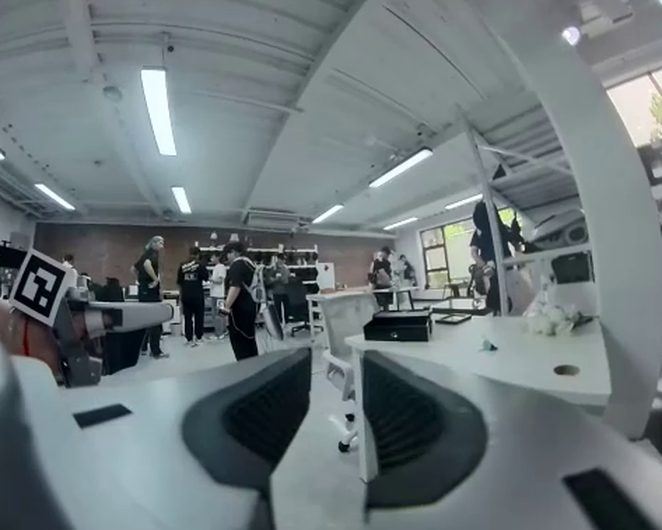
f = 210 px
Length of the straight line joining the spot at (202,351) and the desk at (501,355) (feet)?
The vector from the spot at (202,351) to the desk at (501,355) has a length of 12.4 ft.
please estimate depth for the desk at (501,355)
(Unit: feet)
The range from the camera to the desk at (501,355) is 1.5 ft.
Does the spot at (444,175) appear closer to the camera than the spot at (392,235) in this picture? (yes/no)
yes
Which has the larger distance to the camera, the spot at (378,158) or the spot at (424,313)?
Depth comparison of the spot at (378,158) and the spot at (424,313): the farther is the spot at (378,158).
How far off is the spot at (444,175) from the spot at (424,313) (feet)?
The spot at (444,175) lies at a distance from the spot at (424,313) of about 13.5 ft.
